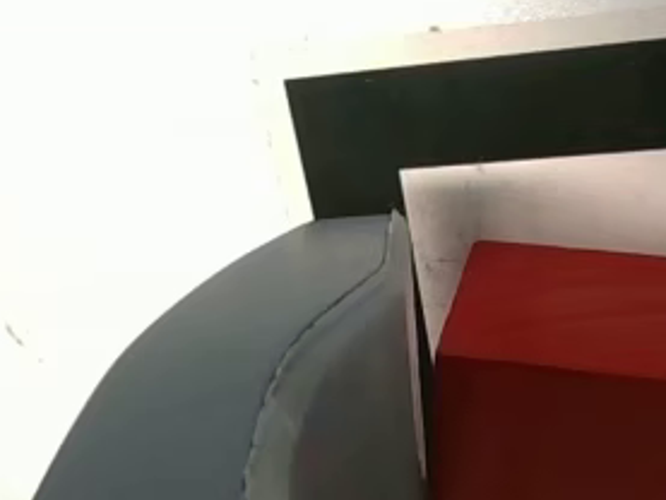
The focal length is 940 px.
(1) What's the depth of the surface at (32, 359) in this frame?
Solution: 0.216 meters
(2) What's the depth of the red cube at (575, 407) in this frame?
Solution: 0.132 meters
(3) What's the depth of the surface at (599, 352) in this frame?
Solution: 0.133 meters
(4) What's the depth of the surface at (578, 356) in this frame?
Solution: 0.132 meters
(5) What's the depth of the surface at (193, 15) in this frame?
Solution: 0.170 meters
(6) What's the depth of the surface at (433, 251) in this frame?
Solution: 0.176 meters
